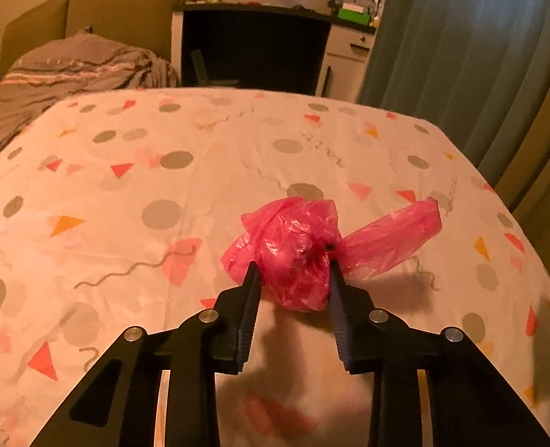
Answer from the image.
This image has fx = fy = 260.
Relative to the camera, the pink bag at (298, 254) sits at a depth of 10cm.
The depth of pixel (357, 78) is 101cm.
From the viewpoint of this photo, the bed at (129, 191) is 19cm away.
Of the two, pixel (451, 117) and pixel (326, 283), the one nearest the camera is pixel (326, 283).
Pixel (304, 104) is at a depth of 35cm.
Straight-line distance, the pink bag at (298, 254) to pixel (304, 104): 32cm.
